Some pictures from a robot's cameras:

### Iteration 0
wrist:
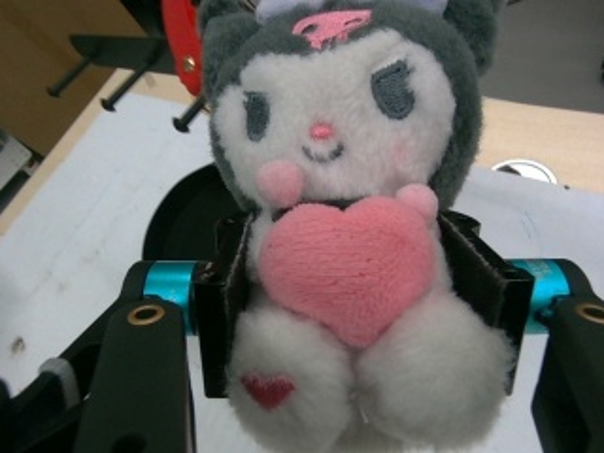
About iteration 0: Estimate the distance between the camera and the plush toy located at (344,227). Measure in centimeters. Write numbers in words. seven centimetres

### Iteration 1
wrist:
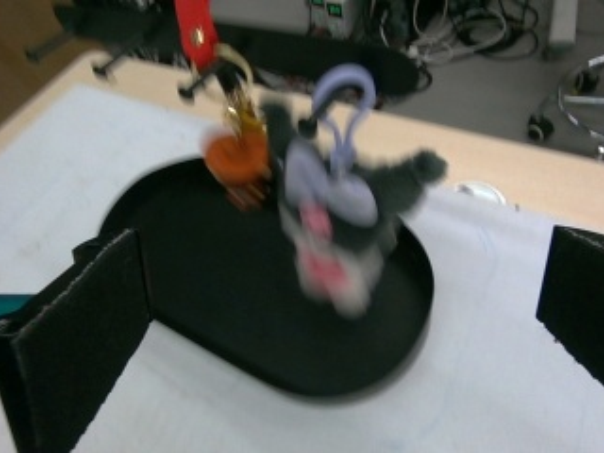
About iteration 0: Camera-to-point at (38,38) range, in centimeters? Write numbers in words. one hundred sixty-one centimetres
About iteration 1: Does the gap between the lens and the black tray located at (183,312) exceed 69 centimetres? no

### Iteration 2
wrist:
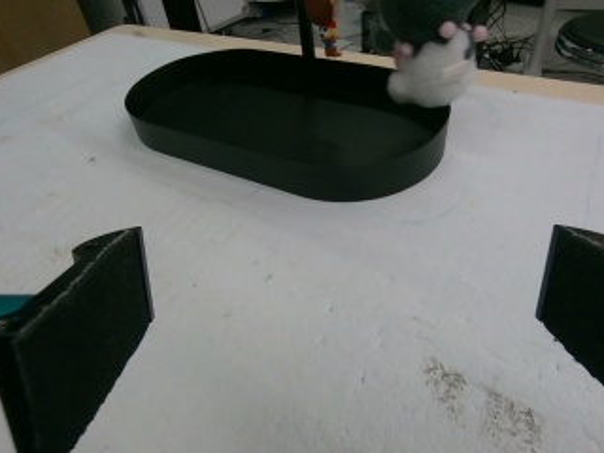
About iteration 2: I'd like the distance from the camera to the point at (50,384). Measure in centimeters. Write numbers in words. six centimetres
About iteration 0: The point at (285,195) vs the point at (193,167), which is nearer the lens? the point at (285,195)
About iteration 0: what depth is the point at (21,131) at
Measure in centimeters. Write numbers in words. one hundred seventy centimetres
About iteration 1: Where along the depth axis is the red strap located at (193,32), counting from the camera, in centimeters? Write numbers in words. nineteen centimetres
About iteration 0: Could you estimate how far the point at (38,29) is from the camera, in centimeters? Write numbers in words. one hundred sixty centimetres
